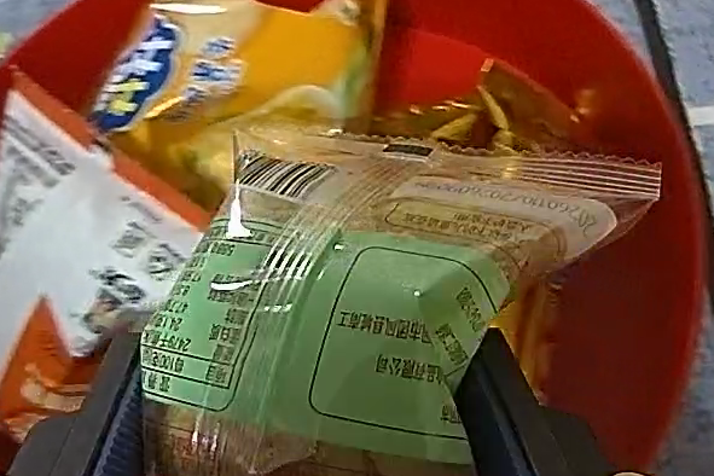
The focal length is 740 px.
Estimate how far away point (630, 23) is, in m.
0.238
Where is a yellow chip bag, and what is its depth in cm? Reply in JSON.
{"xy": [209, 61], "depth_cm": 18.7}
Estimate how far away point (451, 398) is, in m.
0.098
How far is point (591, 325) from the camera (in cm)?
16.3
